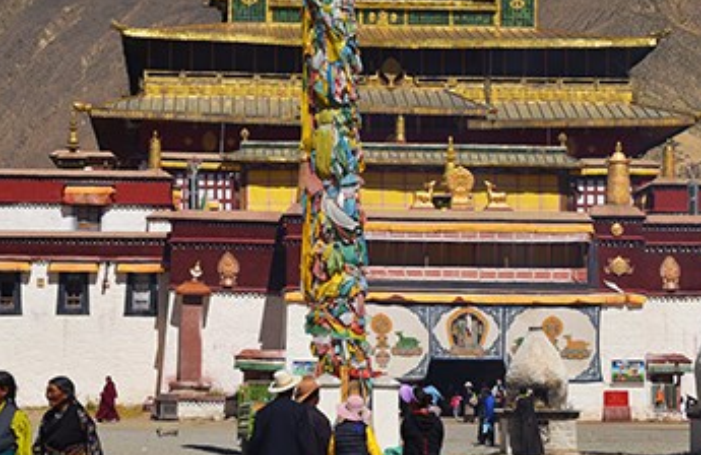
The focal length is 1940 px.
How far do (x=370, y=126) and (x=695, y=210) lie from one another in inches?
454

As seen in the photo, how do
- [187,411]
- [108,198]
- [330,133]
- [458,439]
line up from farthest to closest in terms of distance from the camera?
[108,198] > [187,411] > [458,439] > [330,133]

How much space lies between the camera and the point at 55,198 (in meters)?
57.5

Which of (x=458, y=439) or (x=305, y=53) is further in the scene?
(x=458, y=439)

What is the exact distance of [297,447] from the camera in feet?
54.3

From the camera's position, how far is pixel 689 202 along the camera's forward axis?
214 feet

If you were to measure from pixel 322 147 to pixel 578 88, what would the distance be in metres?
36.4

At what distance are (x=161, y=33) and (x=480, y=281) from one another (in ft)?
57.1

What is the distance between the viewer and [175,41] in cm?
6262

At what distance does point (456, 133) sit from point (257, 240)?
13.2 metres

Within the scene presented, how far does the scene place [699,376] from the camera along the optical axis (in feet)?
104

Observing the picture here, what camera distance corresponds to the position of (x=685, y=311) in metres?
51.4

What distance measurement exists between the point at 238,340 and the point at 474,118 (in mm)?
14776

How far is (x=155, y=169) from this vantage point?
192 feet

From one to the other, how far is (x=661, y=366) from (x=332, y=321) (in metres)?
22.2

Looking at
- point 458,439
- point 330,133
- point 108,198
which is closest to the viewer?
point 330,133

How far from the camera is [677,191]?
65215 mm

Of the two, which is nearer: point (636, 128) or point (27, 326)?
point (27, 326)

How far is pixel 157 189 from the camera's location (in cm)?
5671

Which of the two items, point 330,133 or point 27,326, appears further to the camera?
point 27,326

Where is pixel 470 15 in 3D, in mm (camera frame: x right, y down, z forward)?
(4174, -7386, 67358)

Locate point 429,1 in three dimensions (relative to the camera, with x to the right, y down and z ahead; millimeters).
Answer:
(2744, -7837, 66951)

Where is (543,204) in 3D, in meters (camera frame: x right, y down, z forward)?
(5.83, -0.71, 58.76)
